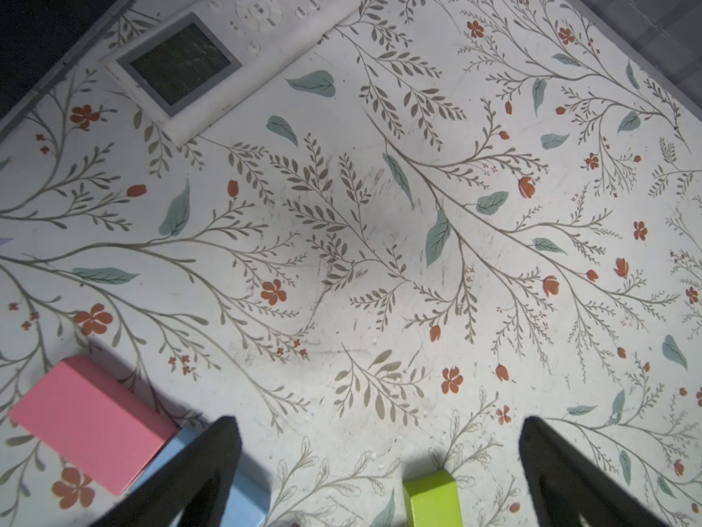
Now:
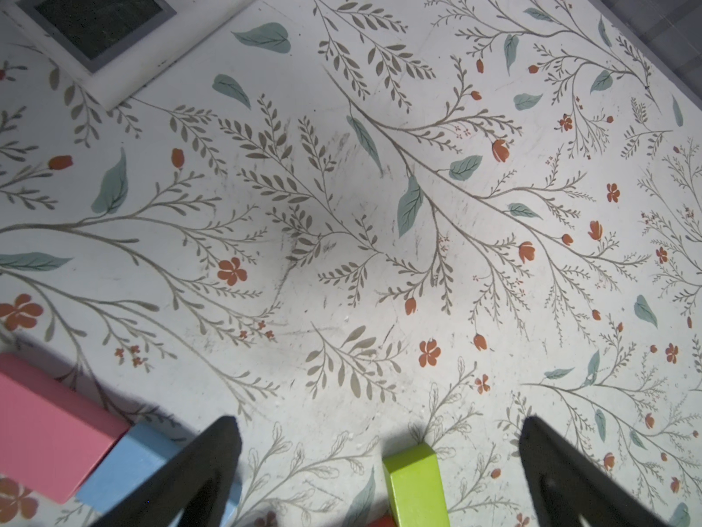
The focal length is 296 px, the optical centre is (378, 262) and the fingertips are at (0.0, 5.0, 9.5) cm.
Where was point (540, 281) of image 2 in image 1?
[563, 315]
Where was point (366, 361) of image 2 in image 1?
[391, 384]
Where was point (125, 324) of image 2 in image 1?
[179, 335]
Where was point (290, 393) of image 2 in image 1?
[319, 409]
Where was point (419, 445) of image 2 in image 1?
[439, 471]
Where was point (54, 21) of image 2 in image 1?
[144, 74]
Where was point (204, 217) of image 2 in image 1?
[252, 242]
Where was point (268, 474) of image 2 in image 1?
[295, 487]
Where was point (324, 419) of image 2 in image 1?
[349, 437]
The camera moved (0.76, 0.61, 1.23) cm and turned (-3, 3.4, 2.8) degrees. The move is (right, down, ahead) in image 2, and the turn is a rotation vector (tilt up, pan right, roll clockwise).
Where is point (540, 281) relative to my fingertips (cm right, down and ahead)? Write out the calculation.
In image 1: (563, 315)
Lens distortion: small
Corrected for the turn = (563, 315) rotated by (3, -3.4, -2.8) degrees = (540, 289)
Parallax in y = 289 - 281 = 8 px, too small to triangulate
Depth ≈ 22.4 cm
Right of the camera ≈ 12.2 cm
Down from the camera ≈ 1.3 cm
Offset = (right, down, depth) - fingertips = (12.2, 1.3, 22.4) - (0.0, 5.0, 9.5) = (12.2, -3.7, 12.9) cm
Would closing now pinch that exact spot? no
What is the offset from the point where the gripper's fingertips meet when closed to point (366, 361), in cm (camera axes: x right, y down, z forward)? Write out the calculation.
In image 1: (391, 384)
Lens distortion: small
Corrected for the turn = (391, 384) rotated by (3, -3.4, -2.8) degrees = (379, 366)
Parallax in x = 379 - 366 = 13 px
Pixels from centre = 379 - 378 = 1 px
Depth = (focal length · move right - pixels from centre · move ahead) / parallax = (296 · 0.76 - 1 · 1.23) / 13 = (224.96 - 1.23) / 13 = 223.73 / 13 = 17.2 cm
Right of the camera ≈ -0.7 cm
Down from the camera ≈ 5.4 cm
Offset = (right, down, depth) - fingertips = (-0.7, 5.4, 17.2) - (0.0, 5.0, 9.5) = (-0.7, 0.4, 7.7) cm
Would closing now pinch that exact spot? no
